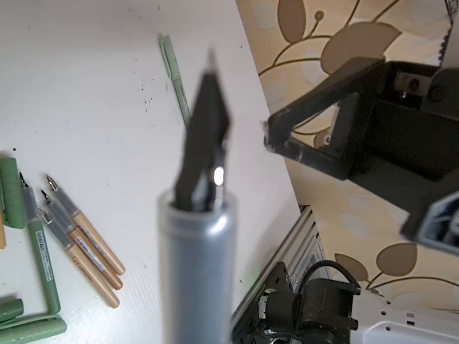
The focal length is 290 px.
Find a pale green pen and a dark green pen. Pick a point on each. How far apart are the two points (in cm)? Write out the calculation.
Pale green pen: at (166, 47), depth ≈ 42.2 cm
Dark green pen: at (32, 220), depth ≈ 26.3 cm
Difference across the image ≈ 24.5 cm
Depth difference = 42.2 − 26.3 = 15.9 cm
Total distance = √(difference across the image² + depth difference²) = √(24.5² + 15.9²) = 29.2 cm
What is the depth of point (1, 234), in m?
0.24
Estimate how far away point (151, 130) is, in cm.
38.7
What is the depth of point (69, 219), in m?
0.29
